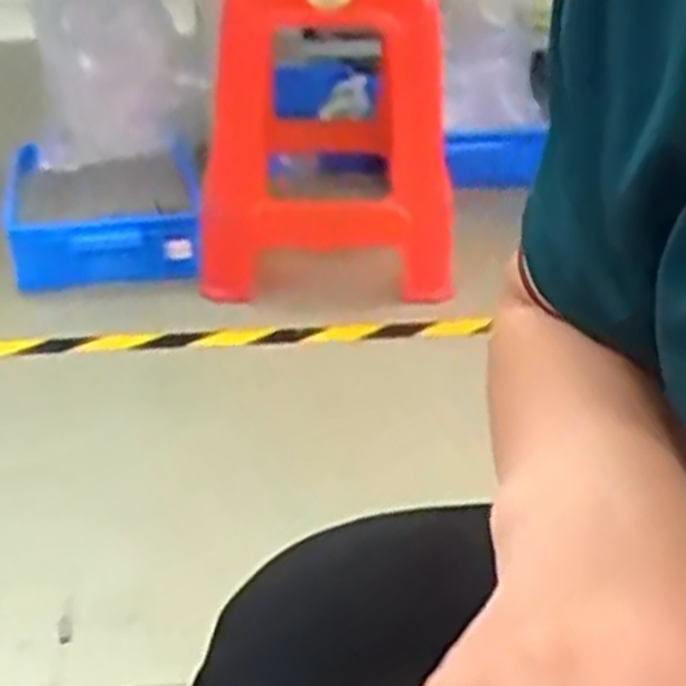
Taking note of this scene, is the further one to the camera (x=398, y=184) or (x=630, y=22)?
(x=398, y=184)

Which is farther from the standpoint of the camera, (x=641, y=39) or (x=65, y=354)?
(x=65, y=354)

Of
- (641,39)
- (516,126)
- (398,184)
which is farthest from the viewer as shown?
(516,126)

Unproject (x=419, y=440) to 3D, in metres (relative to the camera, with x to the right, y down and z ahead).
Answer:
(0.113, 0.144, 1.438)

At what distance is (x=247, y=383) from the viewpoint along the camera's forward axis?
1385mm

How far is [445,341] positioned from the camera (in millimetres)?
1458

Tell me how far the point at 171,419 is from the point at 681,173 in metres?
1.182

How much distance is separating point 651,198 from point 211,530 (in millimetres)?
1132

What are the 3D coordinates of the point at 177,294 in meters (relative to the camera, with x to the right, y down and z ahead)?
(-0.286, -0.083, 1.682)

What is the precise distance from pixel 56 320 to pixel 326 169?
0.574 meters

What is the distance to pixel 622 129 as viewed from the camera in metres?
0.268

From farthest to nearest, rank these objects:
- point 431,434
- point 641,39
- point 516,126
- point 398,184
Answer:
1. point 516,126
2. point 431,434
3. point 398,184
4. point 641,39

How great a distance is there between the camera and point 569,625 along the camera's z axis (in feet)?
0.698

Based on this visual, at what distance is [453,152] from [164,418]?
721mm

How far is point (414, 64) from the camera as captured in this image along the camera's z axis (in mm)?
1299

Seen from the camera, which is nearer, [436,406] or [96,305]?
[436,406]

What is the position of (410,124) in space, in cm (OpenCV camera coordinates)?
(8.8, -28.6, 129.3)

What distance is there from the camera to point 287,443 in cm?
136.8

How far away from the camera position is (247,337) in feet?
4.684

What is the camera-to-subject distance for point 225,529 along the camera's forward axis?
132.4 centimetres

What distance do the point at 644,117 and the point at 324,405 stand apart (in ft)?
3.739

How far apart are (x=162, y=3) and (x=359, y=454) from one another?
2.636 feet

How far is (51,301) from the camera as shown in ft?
5.403
